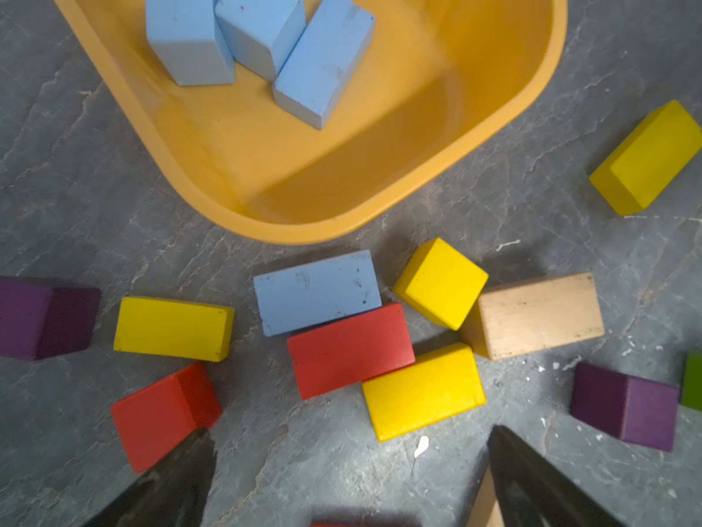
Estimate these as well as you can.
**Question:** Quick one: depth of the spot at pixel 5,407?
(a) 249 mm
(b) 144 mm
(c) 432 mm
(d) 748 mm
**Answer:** b

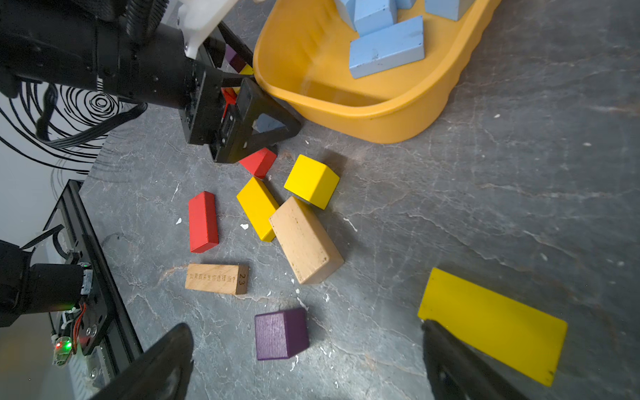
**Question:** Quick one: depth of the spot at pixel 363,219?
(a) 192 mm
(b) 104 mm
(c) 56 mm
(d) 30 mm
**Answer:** a

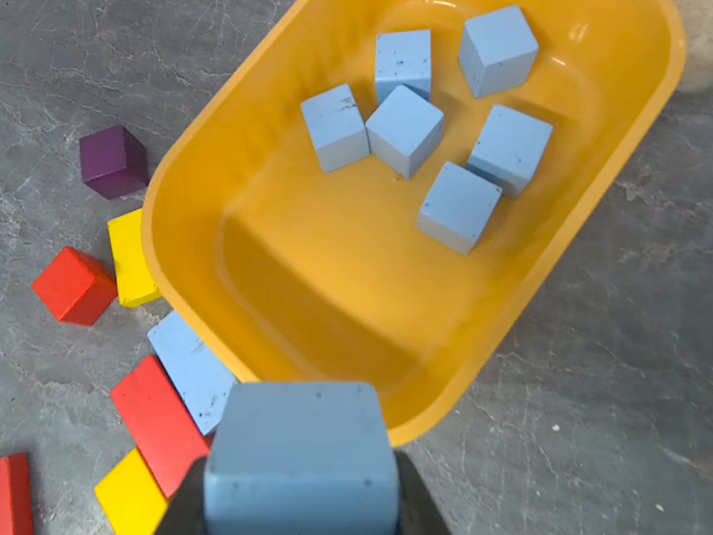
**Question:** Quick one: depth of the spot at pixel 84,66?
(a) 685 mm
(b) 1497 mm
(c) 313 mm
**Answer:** c

